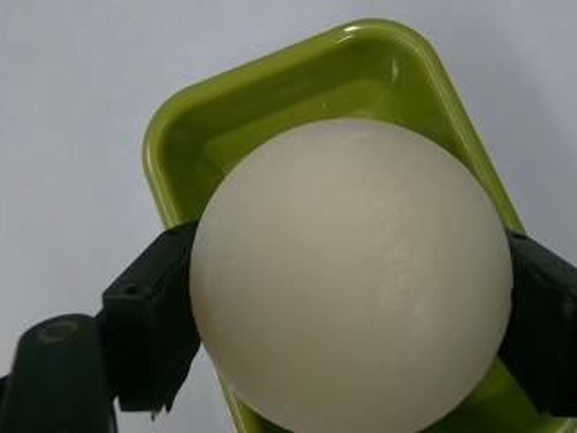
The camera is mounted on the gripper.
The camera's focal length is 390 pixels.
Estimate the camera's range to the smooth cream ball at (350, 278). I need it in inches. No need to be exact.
3in
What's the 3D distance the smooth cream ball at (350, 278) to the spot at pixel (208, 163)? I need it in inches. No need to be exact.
3in
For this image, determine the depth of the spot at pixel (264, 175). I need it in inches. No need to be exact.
3in
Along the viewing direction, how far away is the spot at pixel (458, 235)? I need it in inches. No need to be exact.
3in
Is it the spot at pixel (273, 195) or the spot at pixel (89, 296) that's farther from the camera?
the spot at pixel (89, 296)
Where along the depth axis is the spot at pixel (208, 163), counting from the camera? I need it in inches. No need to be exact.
5in
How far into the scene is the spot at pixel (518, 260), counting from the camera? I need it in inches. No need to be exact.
3in
